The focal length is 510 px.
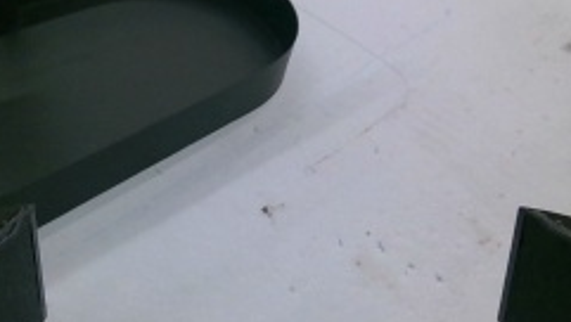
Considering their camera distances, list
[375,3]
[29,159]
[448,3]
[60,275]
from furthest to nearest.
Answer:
[448,3] > [375,3] > [29,159] > [60,275]

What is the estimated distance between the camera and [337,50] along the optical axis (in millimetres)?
371

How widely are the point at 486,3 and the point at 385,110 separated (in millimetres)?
210

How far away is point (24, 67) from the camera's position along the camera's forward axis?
0.278 meters

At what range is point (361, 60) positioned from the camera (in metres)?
0.369

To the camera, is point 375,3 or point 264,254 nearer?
point 264,254

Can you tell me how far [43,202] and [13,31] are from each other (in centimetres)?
14.4

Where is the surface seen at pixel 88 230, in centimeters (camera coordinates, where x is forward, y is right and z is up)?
(21.9, -8.8, -3.1)

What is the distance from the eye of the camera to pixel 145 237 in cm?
22.5

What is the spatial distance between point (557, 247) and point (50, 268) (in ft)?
0.603

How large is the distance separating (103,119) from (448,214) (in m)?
0.191

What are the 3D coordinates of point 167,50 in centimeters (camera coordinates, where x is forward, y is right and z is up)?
(32.1, -7.5, 6.9)

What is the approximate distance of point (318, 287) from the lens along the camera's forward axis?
231 mm

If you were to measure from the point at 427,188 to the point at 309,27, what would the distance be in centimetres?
15.5

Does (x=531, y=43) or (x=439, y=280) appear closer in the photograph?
(x=439, y=280)

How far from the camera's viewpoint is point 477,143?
0.336 m

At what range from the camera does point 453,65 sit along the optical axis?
39.4 cm

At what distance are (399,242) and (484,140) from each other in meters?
0.115

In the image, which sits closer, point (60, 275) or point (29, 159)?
point (60, 275)

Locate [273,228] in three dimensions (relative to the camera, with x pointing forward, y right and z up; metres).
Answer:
(0.247, -0.006, -0.033)

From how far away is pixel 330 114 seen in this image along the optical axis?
0.319 m

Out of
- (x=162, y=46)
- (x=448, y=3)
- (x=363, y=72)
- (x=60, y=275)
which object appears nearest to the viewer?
(x=60, y=275)

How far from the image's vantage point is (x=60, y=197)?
0.695 ft
